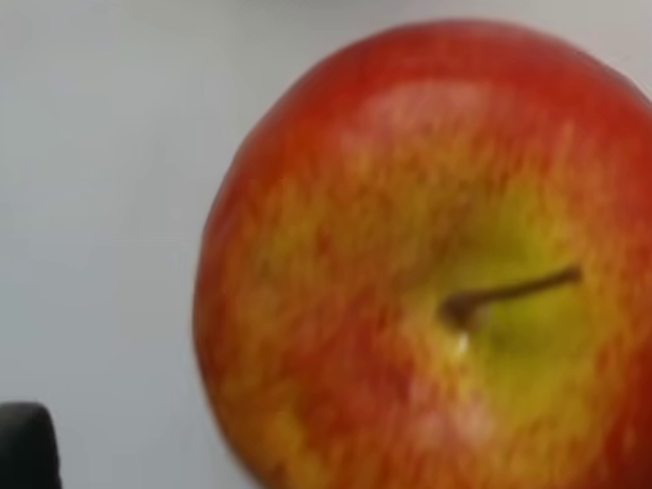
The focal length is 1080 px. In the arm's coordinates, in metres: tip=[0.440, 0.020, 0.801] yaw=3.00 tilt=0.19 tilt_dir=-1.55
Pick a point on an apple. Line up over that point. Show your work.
Apple: at (463, 292)
Going straight down, the gripper lands at: (497, 359)
Offset right in the image ~ -0.004 m
Offset up in the image ~ 0.007 m
Image right, in the arm's axes = (cos(yaw), sin(yaw)) = (cos(3.00), sin(3.00)) = (-0.990, 0.141)
Image up, in the arm's axes = (-sin(yaw), cos(yaw)) = (-0.141, -0.990)
Move = offset right * image right + offset up * image up = -0.004 * (-0.990, 0.141) + 0.007 * (-0.141, -0.990) = (0.003, -0.007) m
Target = tip + move = (0.440, 0.020) + (0.003, -0.007) = (0.443, 0.013) m
Distance to move = sqrt(0.003**2 + (-0.007)**2) = 0.008 m
Lined up before the move (within 0.02 m)? 0.008 < 0.02, so yes
